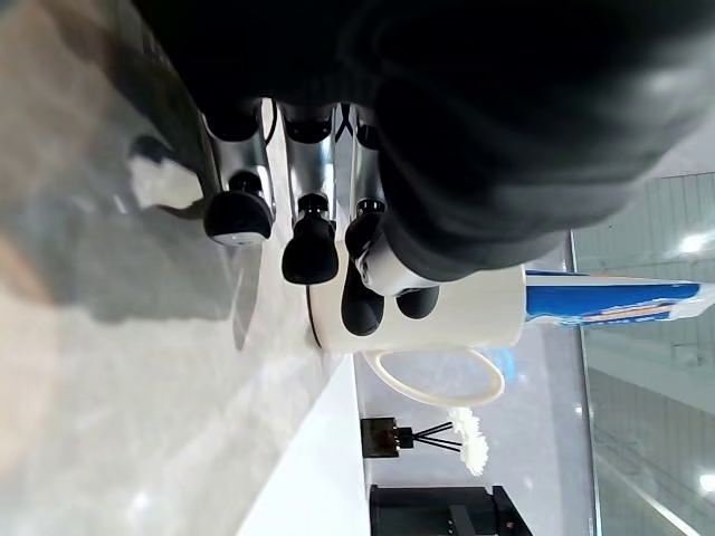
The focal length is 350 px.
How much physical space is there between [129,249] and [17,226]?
0.025m

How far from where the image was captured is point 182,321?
10.6 cm

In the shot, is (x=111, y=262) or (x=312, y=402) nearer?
(x=111, y=262)

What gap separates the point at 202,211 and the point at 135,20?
5.4cm

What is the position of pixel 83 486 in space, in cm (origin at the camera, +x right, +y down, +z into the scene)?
(-5.7, 4.0, 7.1)

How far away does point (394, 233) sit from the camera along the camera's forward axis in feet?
0.272

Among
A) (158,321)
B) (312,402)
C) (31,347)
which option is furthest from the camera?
(312,402)

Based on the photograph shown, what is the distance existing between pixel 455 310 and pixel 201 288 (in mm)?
153

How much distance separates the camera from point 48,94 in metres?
0.068

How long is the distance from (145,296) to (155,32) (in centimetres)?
5.9

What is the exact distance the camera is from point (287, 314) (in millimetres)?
200

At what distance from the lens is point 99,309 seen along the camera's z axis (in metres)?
0.078

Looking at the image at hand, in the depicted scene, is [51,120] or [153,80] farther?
[153,80]

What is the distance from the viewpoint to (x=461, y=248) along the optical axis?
71 millimetres

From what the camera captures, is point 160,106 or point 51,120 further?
point 160,106

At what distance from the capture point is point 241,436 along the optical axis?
13.5 cm

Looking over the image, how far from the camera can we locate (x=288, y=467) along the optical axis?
0.180 m

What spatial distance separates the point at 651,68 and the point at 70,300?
10.0cm

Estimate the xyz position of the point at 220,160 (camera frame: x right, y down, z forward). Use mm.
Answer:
(-47, -42, 116)

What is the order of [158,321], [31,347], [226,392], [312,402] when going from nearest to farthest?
[31,347] → [158,321] → [226,392] → [312,402]

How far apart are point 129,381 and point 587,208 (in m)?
0.102

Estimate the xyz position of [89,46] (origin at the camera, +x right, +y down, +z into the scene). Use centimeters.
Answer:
(-6.2, -5.5, 7.9)

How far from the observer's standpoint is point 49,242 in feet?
0.221
